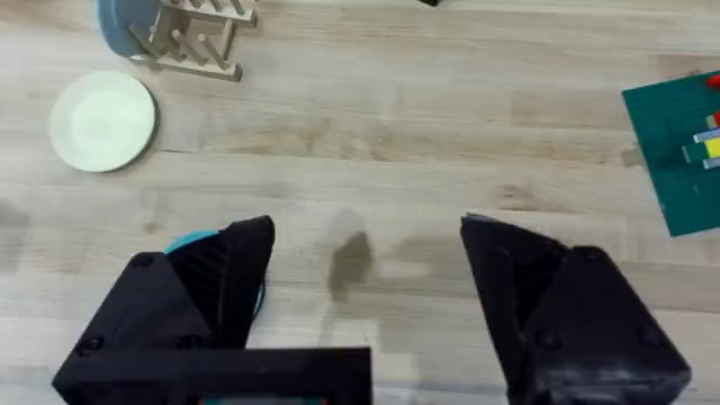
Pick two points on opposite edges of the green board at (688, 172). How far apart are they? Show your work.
Real size ≈ 15.9 cm
Endpoints: (669, 81), (701, 229)
Apparent size = √((701 - 669)² + (229 - 81)²) = 151 px
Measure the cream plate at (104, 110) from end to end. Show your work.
Real size ≈ 11.7 cm
Endpoints: (51, 121), (154, 121)
Apparent size = 154 - 51 = 103 px
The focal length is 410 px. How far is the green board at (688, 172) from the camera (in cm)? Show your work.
Distance = focal length × real size / apparent size = 410 × 15.9 / 151 = 43.2 cm
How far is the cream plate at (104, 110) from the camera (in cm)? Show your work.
Distance = focal length × real size / apparent size = 410 × 11.7 / 103 = 46.6 cm
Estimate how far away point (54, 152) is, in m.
0.45
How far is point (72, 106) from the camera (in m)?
0.46
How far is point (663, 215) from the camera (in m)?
0.42
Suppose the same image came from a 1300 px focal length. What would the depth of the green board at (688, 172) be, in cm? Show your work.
Distance = focal length × real size / apparent size = 1300 × 15.9 / 151 = 136.9 cm
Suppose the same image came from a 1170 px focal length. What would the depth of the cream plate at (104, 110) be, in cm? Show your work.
Distance = focal length × real size / apparent size = 1170 × 11.7 / 103 = 132.9 cm
